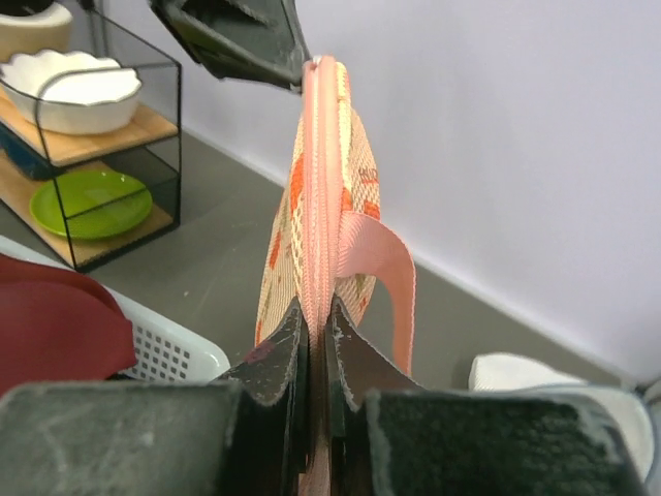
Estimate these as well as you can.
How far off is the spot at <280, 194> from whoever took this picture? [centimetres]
74.5 centimetres
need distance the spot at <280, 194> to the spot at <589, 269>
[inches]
20.3 inches
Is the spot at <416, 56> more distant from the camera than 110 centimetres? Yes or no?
no
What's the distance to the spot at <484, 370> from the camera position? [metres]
0.492 metres
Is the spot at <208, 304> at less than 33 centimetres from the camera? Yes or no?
no
